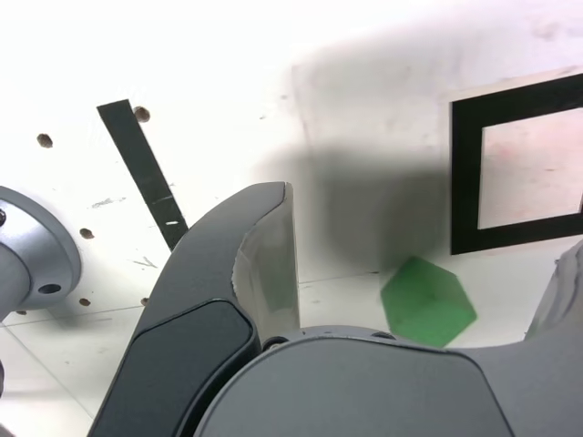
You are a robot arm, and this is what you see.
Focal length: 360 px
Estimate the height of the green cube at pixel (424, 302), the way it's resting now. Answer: 1.8 in
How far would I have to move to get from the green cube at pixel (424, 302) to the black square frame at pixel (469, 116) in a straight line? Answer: 4.3 in
